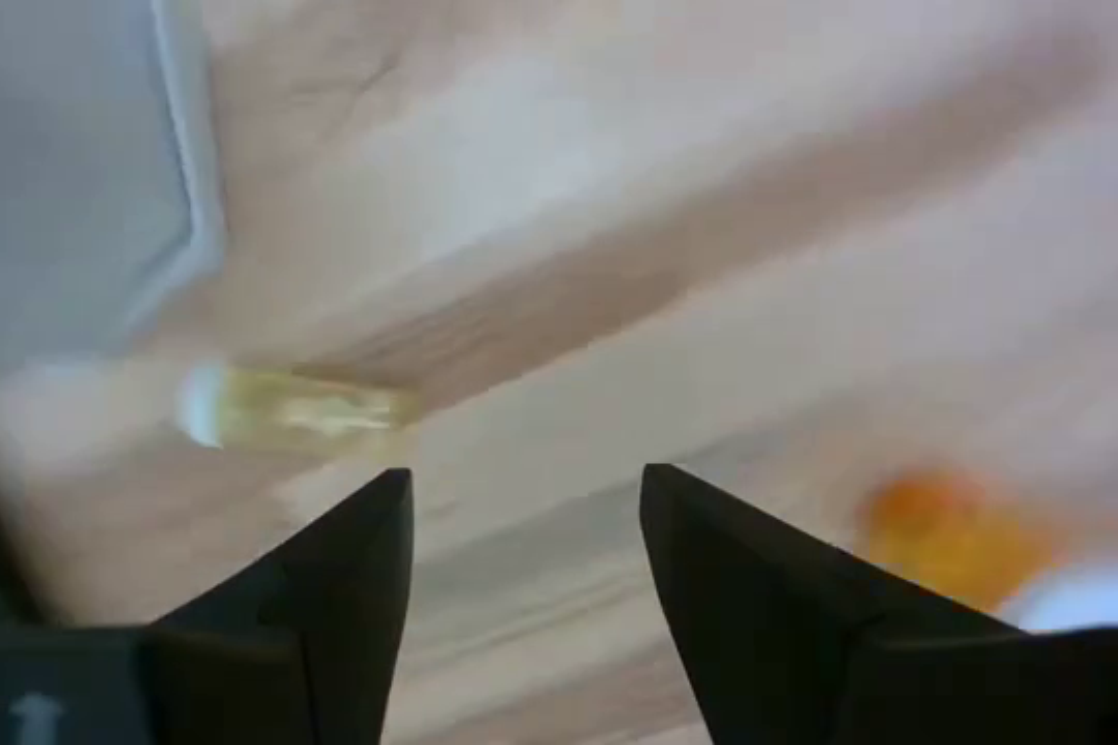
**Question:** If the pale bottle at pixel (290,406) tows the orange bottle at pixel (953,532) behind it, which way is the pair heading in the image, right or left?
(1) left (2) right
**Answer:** 1

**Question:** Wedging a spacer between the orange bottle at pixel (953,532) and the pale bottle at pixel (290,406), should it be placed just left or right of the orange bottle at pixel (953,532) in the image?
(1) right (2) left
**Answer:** 2

